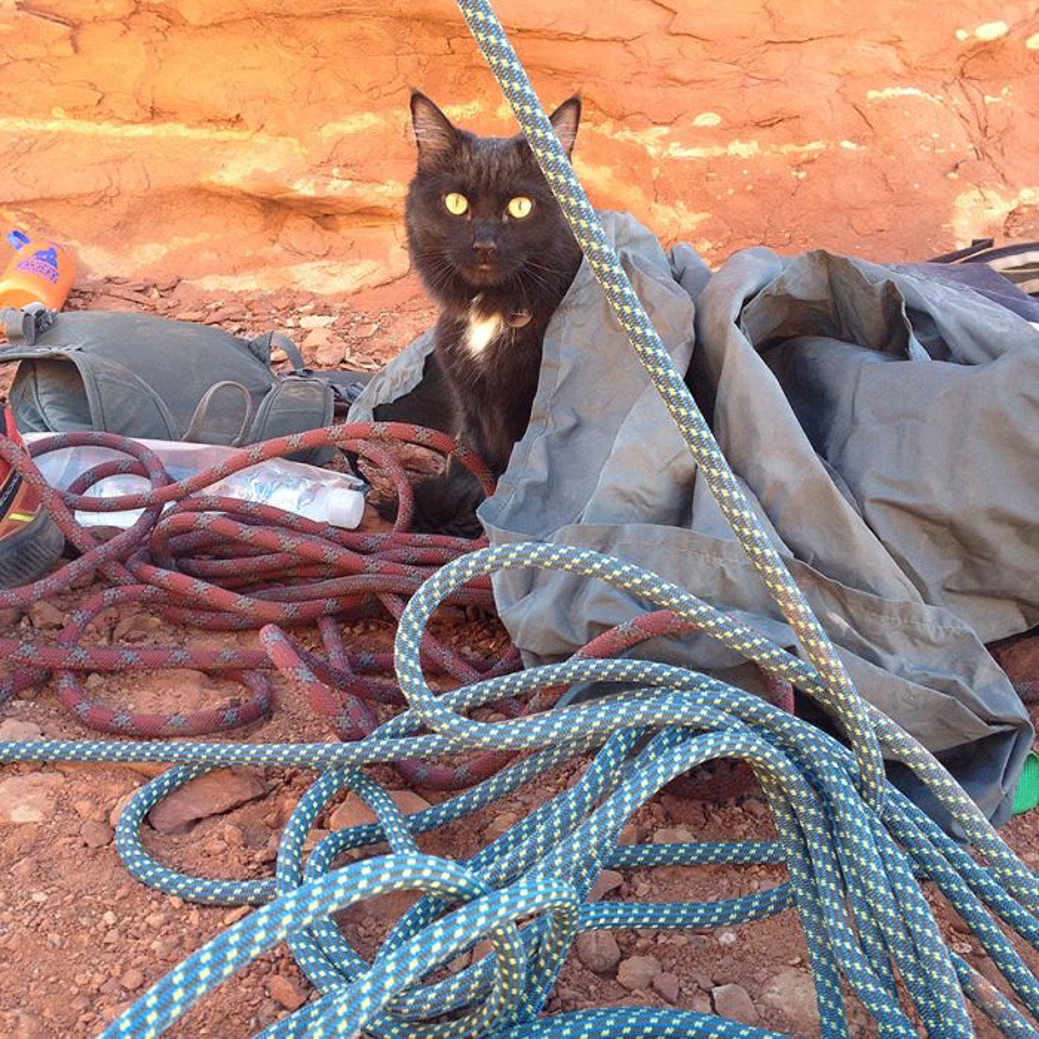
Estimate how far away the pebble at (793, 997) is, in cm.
50.5
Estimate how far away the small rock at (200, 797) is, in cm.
57.5
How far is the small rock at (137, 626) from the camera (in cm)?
69.3
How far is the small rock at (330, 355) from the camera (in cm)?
112.8
